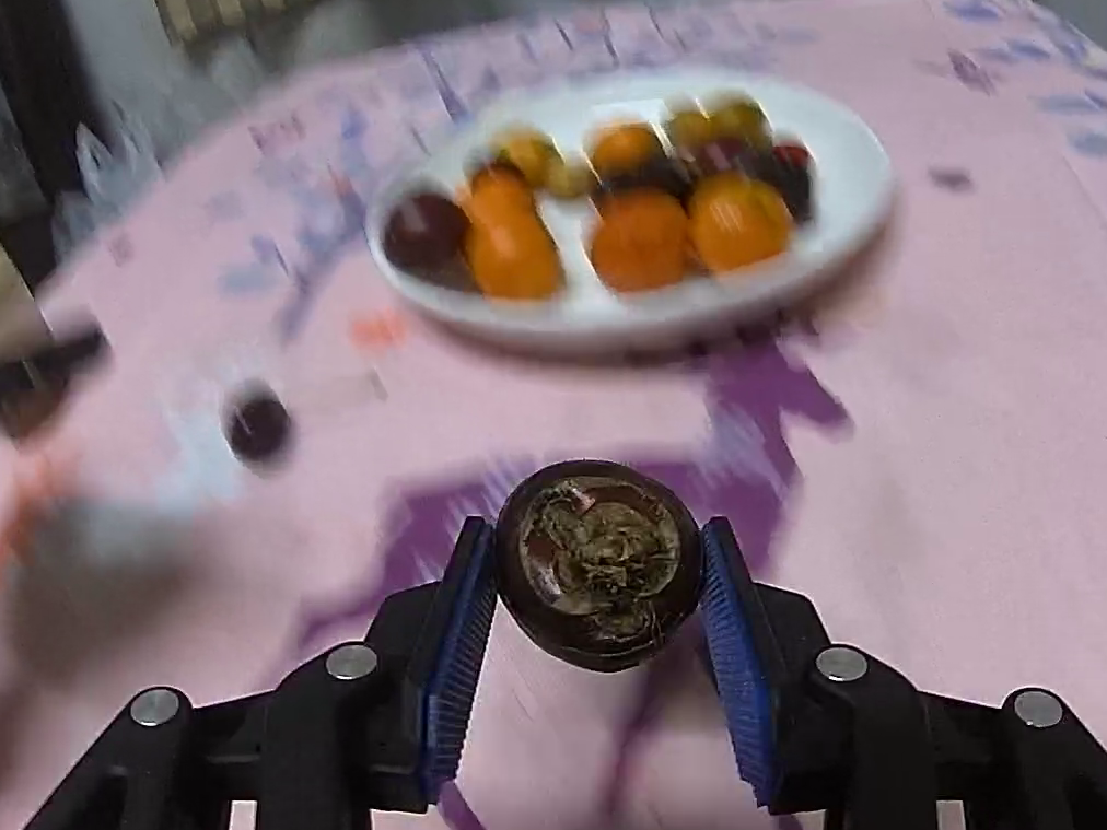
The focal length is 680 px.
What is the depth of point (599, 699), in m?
0.162
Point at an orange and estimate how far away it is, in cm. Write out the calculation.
Position in the image: (640, 235)
Opposite edges: (591, 241), (687, 241)
Apparent span = 687 - 591 = 96 px
Physical span ≈ 3.8 cm
Distance = focal length · physical span / apparent span = 680 · 3.8 / 96 = 26.9 cm
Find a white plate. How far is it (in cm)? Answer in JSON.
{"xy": [853, 172], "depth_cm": 29.4}
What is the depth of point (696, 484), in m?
0.206
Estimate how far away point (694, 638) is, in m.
0.170
